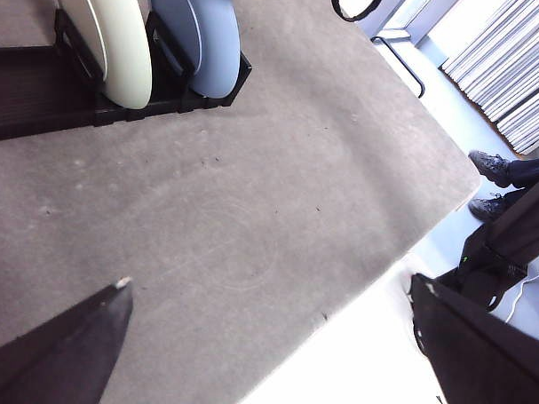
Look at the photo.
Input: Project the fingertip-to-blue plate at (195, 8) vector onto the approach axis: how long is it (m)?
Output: Roughly 0.365 metres
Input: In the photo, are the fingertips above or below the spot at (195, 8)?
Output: Below
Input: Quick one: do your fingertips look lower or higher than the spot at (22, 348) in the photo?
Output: Higher
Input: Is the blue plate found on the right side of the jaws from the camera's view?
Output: No
